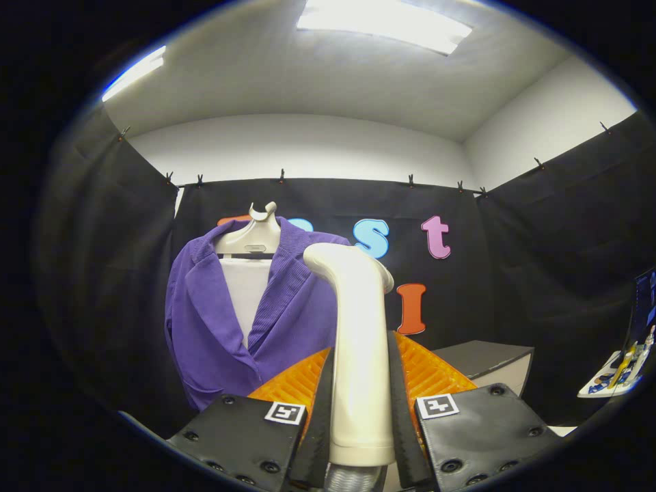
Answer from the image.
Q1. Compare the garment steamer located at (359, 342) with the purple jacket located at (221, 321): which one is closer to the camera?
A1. garment steamer

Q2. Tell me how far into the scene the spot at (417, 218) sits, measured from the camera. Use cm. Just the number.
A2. 120.4

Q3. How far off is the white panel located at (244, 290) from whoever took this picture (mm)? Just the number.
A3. 414

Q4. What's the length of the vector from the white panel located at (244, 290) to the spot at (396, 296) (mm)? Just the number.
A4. 832

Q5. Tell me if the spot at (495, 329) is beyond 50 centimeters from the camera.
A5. Yes.

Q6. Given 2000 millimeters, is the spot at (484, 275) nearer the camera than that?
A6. Yes.

